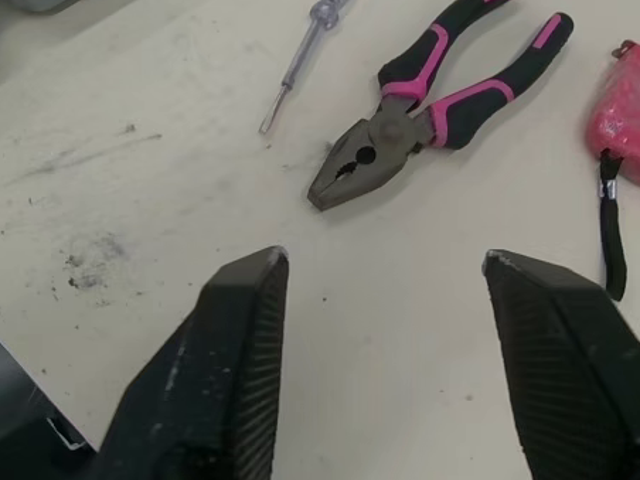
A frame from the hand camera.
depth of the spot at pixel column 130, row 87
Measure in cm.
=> 23.2 centimeters
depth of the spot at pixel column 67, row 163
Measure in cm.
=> 21.9 centimeters
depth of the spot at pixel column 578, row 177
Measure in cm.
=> 24.4 centimeters
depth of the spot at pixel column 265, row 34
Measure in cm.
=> 24.8 centimeters
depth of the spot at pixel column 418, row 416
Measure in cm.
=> 20.0 centimeters
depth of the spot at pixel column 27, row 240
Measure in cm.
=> 20.9 centimeters
